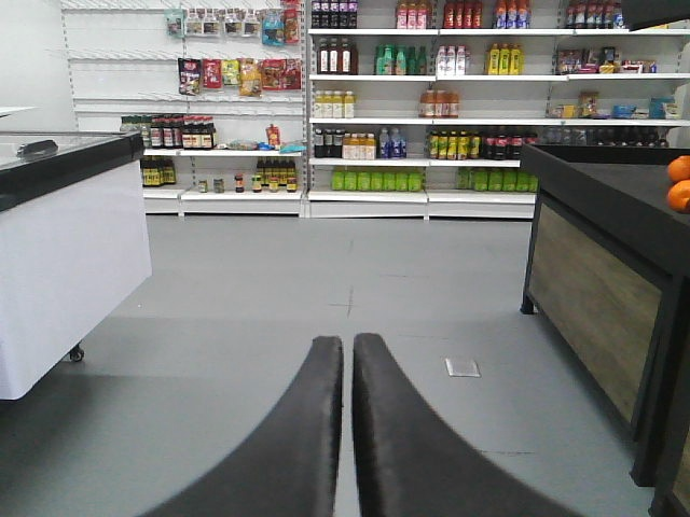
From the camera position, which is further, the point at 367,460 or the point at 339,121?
the point at 339,121

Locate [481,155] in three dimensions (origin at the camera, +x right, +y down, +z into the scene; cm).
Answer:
(104.2, -64.2, 397.8)

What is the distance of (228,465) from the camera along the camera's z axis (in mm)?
68

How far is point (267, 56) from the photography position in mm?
4003

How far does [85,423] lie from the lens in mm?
1641

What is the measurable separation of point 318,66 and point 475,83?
1.18m

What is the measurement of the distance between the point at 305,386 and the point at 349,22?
12.826 feet

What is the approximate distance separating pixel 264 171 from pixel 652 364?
3175 mm

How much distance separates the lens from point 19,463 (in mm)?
1473

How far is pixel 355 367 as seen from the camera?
104 mm

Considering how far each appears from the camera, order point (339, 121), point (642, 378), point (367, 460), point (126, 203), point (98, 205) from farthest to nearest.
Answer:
point (339, 121), point (126, 203), point (98, 205), point (642, 378), point (367, 460)

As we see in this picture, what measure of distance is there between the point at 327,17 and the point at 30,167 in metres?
2.90

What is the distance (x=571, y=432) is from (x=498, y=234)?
2.10m

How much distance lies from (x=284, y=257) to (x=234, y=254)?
305 millimetres

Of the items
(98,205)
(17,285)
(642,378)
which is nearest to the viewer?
(17,285)

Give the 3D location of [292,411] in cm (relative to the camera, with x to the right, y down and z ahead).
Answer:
(-0.8, 2.7, 8.5)

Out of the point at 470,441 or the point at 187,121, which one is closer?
the point at 470,441

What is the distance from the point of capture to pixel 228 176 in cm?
421.8

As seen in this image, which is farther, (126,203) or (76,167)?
(126,203)

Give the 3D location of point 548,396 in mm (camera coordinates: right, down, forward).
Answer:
(689, 519, 1789)

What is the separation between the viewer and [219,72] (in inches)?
157.77

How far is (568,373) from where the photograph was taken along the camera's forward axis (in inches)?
75.89

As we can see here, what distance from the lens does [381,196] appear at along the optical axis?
12.980 feet
